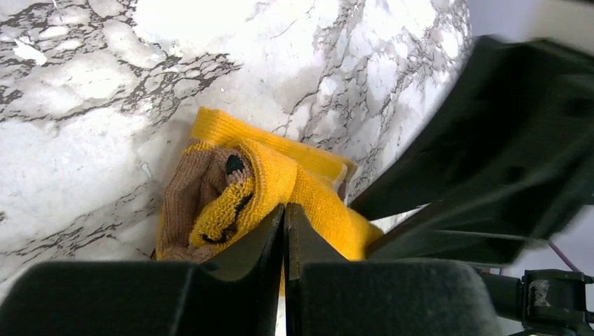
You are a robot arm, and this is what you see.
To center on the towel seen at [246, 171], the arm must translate left.
